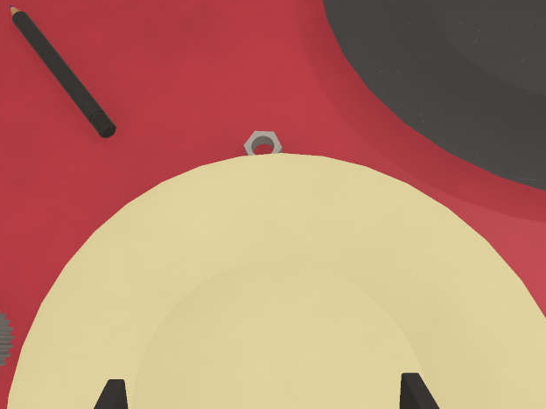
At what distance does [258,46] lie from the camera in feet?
0.759

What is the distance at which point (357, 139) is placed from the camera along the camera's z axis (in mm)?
211

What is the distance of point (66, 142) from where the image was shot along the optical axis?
219 millimetres

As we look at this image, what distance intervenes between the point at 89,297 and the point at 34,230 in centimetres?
5.6

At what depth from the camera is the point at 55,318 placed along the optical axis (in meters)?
0.172

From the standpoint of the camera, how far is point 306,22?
235mm

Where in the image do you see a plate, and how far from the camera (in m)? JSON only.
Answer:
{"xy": [289, 304], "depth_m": 0.184}

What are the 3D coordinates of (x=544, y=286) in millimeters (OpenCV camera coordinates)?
(113, 34, 186)

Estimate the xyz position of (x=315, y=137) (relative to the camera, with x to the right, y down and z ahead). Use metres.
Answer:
(0.021, -0.033, 0.213)

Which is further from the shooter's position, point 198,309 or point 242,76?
point 242,76

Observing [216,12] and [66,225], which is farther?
[216,12]

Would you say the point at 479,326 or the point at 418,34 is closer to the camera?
the point at 479,326

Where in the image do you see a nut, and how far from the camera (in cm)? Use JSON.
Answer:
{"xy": [262, 140], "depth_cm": 20.9}

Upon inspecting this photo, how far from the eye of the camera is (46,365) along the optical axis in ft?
0.551

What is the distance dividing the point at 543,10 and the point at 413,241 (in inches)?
5.65

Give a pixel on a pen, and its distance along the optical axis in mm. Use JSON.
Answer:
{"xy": [64, 74], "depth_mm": 222}

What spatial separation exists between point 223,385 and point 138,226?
0.077m

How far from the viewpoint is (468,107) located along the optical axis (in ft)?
0.657

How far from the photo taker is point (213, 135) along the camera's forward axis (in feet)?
0.708

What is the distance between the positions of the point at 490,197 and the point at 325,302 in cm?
8.9
